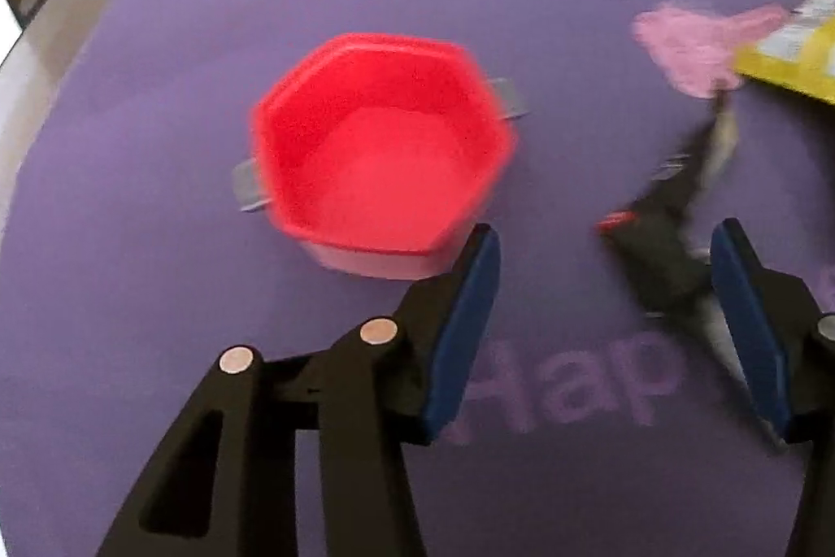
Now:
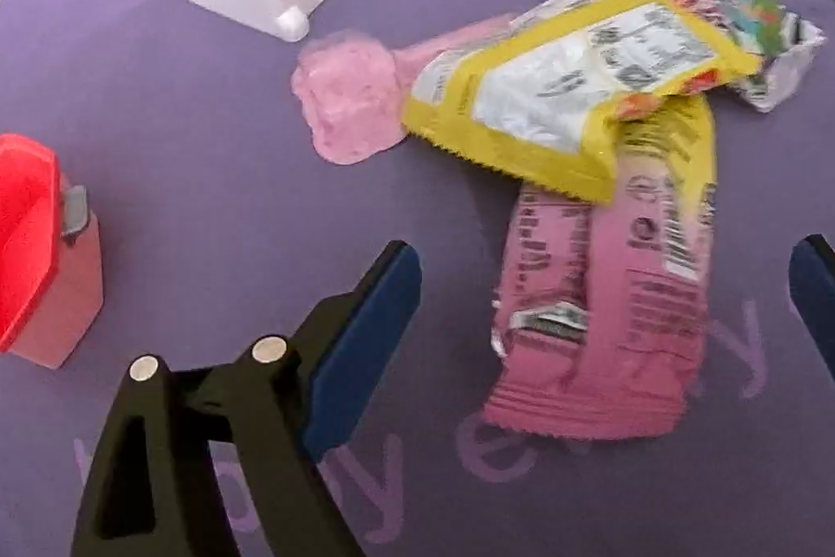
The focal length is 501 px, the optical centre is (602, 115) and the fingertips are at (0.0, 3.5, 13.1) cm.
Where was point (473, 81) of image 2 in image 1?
[827, 48]
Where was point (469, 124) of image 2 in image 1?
[824, 77]
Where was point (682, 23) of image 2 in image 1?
out of view
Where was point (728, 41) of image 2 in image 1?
out of view
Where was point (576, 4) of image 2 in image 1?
out of view
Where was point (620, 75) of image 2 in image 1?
out of view
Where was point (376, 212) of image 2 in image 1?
[740, 139]
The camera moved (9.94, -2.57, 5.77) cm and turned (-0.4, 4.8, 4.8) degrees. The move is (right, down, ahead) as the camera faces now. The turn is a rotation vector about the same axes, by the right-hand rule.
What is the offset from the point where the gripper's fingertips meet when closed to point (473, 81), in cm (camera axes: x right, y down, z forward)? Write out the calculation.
In image 1: (827, 48)
Lens distortion: too large to triangulate
Depth by eye: about 12.4 cm
Right of the camera = (x - centre x) * depth / focal length = (473 - 602) * 12.4 / 501 = -3.2 cm
Down from the camera = (y - centre y) * depth / focal length = (81 - 115) * 12.4 / 501 = -0.8 cm
From the fingertips = (right, down, depth) - fingertips = (-3.2, -0.8, 12.4) - (0.0, 3.5, 13.1) = (-3.2, -4.3, -0.7) cm
Between the fingers? no
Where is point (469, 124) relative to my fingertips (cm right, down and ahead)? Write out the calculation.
In image 1: (824, 77)
Lens distortion: too large to triangulate
Depth by eye: about 12.3 cm
Right of the camera = (x - centre x) * depth / focal length = (469 - 602) * 12.3 / 501 = -3.3 cm
Down from the camera = (y - centre y) * depth / focal length = (124 - 115) * 12.3 / 501 = 0.2 cm
From the fingertips = (right, down, depth) - fingertips = (-3.3, 0.2, 12.3) - (0.0, 3.5, 13.1) = (-3.3, -3.3, -0.8) cm
Between the fingers? no
